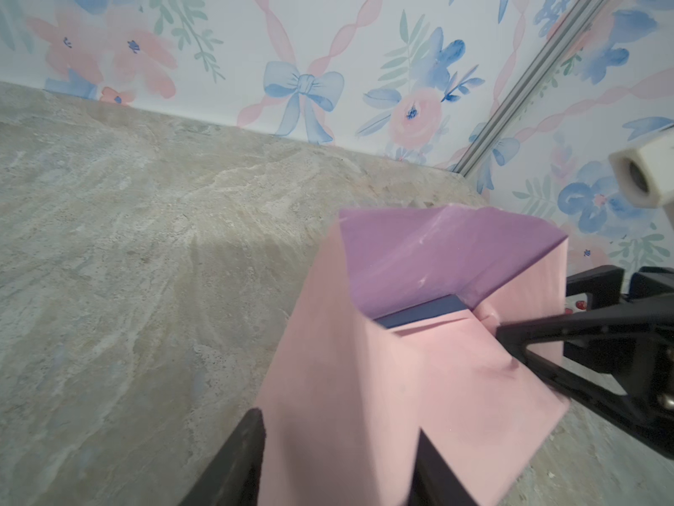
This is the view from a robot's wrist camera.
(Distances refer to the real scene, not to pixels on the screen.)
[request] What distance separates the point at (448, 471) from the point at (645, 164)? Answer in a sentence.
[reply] The direct distance between the point at (448, 471) and the point at (645, 164) works out to 17.7 centimeters.
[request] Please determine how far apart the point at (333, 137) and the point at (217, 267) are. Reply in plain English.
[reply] Straight-line distance, the point at (333, 137) to the point at (217, 267): 39.8 centimeters.
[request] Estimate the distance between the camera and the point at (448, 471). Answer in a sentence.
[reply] The depth of the point at (448, 471) is 6.5 centimeters.
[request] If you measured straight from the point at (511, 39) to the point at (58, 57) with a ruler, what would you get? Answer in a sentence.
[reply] The distance from the point at (511, 39) to the point at (58, 57) is 75.4 centimeters.
